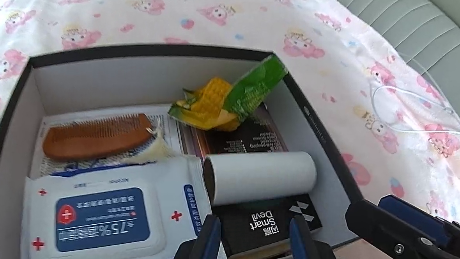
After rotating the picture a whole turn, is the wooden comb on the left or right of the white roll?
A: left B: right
A: left
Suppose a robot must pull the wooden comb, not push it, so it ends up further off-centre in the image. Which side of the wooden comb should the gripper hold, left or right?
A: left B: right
A: left
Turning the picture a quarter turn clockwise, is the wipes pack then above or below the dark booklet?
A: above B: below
A: above
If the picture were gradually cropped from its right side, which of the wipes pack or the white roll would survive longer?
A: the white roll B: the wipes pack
B: the wipes pack
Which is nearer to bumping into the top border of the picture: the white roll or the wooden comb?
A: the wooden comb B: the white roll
A: the wooden comb
